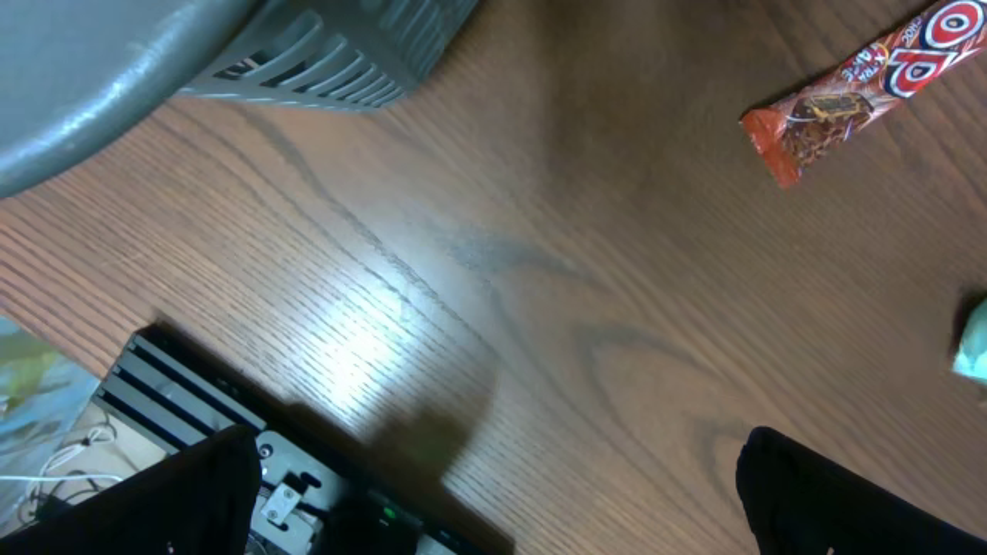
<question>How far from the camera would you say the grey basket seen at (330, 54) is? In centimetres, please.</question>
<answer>14</answer>
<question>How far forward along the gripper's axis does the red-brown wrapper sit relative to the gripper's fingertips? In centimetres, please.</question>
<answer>24</answer>
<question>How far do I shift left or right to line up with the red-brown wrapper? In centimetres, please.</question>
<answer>right by 18</answer>
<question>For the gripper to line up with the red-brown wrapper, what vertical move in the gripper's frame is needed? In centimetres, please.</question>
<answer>up by 2</answer>
